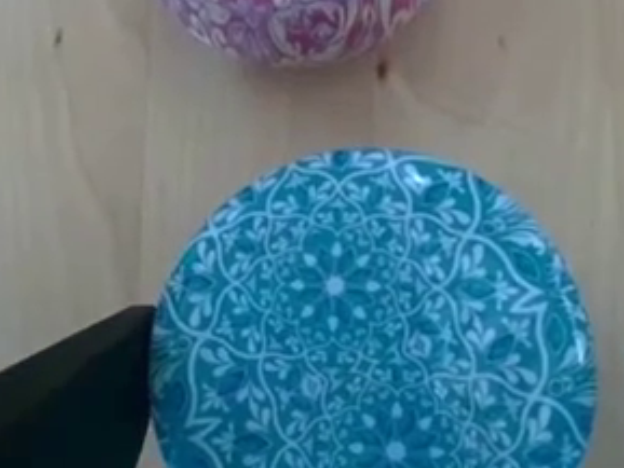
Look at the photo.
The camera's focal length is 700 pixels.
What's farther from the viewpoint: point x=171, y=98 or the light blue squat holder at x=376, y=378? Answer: point x=171, y=98
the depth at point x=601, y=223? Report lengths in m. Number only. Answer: 0.133
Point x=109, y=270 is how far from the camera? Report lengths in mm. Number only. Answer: 142
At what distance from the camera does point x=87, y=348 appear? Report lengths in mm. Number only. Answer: 89
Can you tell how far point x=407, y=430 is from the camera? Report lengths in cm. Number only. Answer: 9.3
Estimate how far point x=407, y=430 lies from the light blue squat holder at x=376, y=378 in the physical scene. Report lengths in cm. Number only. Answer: 0.8
